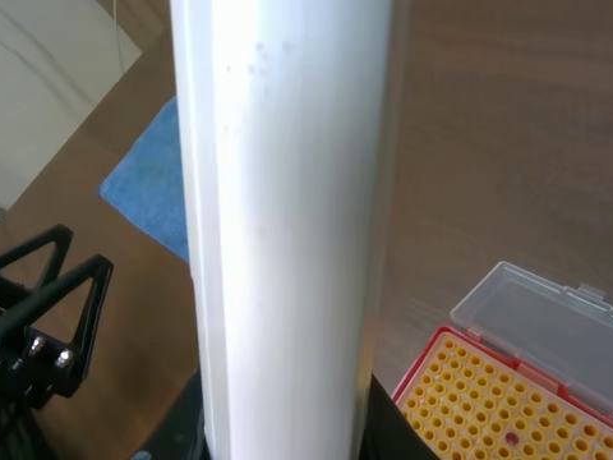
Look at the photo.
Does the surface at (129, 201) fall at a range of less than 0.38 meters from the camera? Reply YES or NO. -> NO
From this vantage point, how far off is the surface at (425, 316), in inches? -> 13.9 inches
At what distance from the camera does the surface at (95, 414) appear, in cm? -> 43.9 centimeters
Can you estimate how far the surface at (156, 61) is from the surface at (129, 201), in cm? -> 31.5 centimeters
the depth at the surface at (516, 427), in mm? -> 244 millimeters
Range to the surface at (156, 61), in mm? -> 757 millimeters
